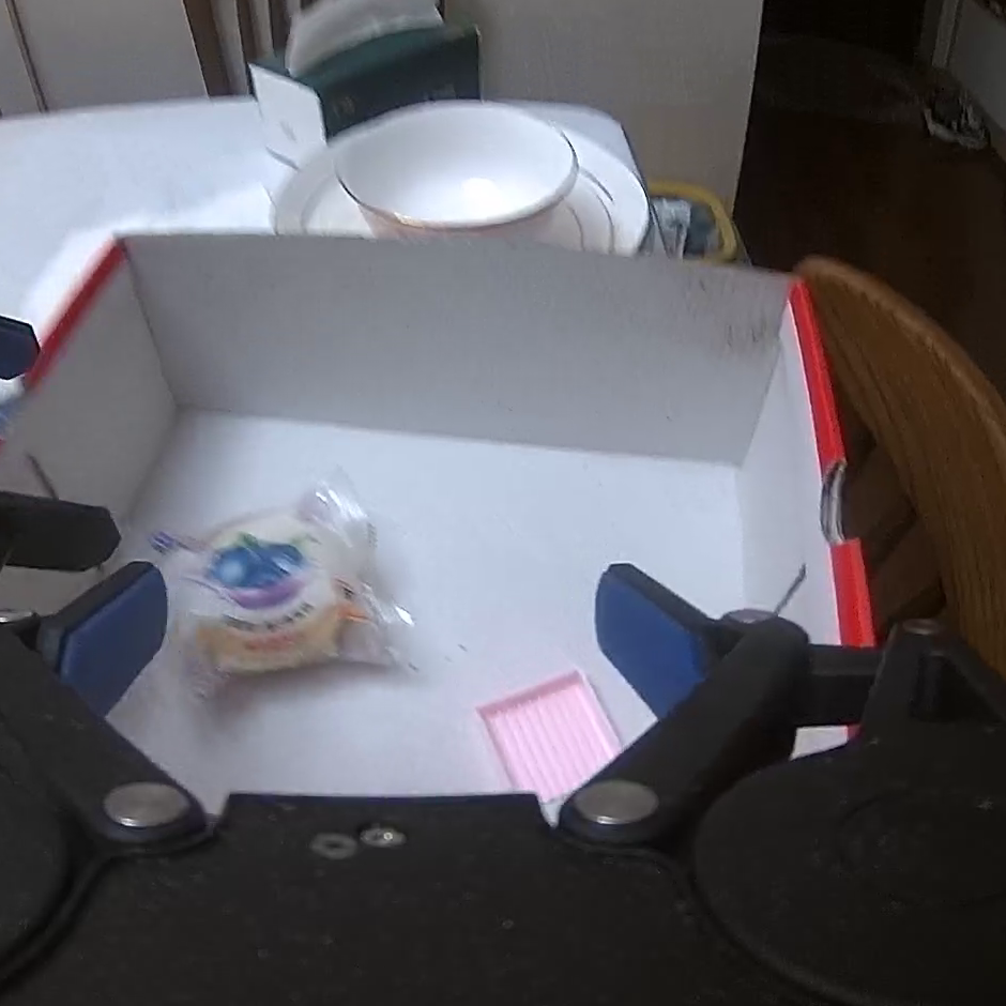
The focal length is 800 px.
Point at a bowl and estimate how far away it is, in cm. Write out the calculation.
Location: (433, 167)
Endpoints: (335, 170), (578, 168)
Span in pixels = sqrt((578 - 335)**2 + (170 - 168)**2) = 243 px
True span ~ 11.8 cm
Depth = focal length * true span / span in pixels = 800 * 11.8 / 243 = 38.8 cm
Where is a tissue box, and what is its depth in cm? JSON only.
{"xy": [380, 75], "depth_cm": 50.8}
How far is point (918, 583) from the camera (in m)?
0.345
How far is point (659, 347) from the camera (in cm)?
30.1
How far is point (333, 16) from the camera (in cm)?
49.7
